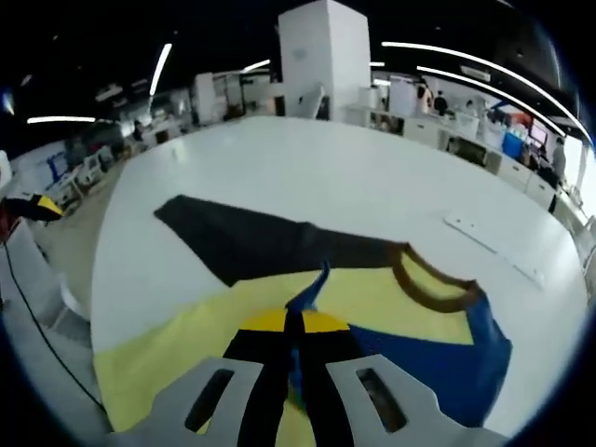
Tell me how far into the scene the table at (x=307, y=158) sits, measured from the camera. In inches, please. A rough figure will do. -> 21 in
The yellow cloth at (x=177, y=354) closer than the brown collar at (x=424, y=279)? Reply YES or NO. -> YES
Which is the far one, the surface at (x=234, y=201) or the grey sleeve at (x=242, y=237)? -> the surface at (x=234, y=201)
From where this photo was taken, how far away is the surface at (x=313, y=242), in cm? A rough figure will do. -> 27 cm
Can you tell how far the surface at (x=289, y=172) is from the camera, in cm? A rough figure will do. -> 47 cm
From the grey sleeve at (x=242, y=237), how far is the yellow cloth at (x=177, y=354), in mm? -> 185 mm
